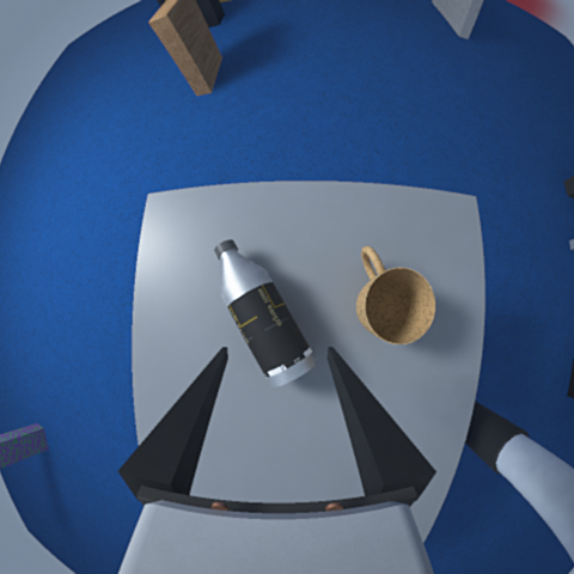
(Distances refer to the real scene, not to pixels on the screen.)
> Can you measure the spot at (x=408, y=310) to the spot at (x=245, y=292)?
21.8 cm
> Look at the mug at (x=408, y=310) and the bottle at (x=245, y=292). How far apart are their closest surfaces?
7.1 cm
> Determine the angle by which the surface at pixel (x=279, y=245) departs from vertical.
90 deg
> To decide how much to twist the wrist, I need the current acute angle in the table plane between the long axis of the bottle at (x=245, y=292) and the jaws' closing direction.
60 deg
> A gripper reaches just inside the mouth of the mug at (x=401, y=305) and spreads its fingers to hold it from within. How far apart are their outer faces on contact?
8.0 cm
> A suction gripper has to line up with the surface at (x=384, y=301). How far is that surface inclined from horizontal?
0 deg
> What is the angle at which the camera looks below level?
81 deg
